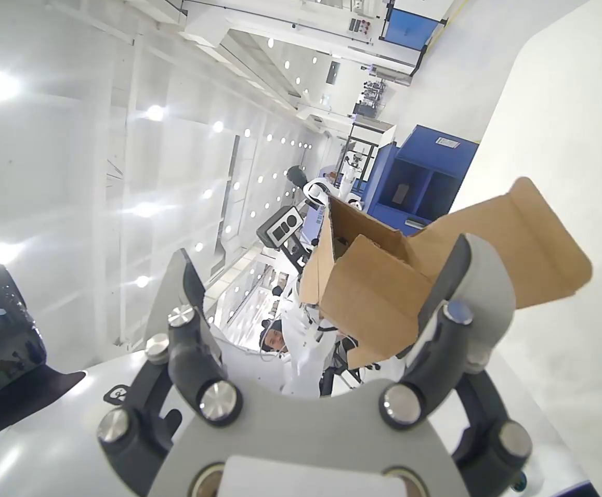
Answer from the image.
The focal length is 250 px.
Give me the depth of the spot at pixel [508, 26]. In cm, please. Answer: 187.1 centimetres.
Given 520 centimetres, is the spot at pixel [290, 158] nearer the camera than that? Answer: Nope.
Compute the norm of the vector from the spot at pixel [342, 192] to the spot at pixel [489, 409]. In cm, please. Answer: 201.5 centimetres.
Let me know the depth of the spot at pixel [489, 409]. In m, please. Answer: 0.069 metres.
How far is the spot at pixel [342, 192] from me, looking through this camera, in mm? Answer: 1992 millimetres.
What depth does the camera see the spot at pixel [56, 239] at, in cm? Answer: 271.6 centimetres.
